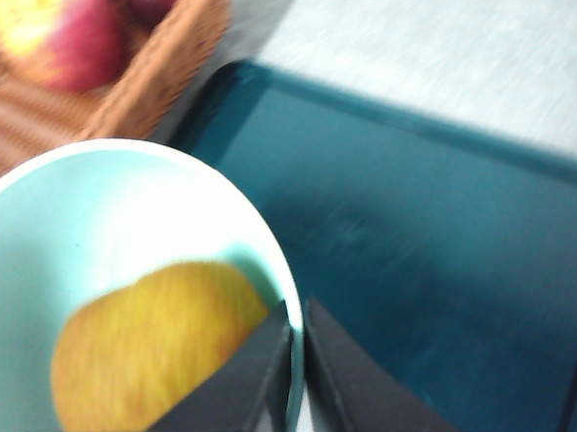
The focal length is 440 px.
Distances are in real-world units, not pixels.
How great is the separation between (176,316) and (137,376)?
18 mm

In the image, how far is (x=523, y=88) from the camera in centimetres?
25.7

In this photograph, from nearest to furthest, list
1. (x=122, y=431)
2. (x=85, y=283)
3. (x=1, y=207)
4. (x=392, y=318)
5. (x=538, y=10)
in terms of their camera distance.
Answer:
(x=122, y=431) < (x=1, y=207) < (x=85, y=283) < (x=392, y=318) < (x=538, y=10)

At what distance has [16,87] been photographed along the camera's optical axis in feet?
1.089

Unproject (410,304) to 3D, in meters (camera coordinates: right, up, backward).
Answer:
(0.061, -0.045, -0.224)

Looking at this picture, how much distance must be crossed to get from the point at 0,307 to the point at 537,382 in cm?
21.9

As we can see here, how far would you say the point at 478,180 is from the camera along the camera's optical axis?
239 millimetres

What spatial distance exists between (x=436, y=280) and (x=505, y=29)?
6.61 inches

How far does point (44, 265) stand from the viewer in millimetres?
160

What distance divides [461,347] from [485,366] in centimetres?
1.3

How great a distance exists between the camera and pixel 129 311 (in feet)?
0.418

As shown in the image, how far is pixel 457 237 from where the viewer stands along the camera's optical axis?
0.231 metres

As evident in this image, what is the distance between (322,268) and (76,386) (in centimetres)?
13.9

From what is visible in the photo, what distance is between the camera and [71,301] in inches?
6.61

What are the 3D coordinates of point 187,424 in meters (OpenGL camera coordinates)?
(-0.016, -0.032, -0.069)

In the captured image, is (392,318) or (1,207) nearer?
(1,207)

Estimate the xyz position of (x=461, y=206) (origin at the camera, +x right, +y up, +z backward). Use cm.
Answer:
(9.3, 0.5, -23.6)

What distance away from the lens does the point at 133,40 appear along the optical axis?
0.991 ft

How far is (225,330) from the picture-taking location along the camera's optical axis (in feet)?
0.406

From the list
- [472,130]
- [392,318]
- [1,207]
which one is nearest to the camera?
[1,207]

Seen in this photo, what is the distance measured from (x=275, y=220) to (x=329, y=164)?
0.153ft

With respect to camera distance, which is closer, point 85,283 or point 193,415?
point 193,415
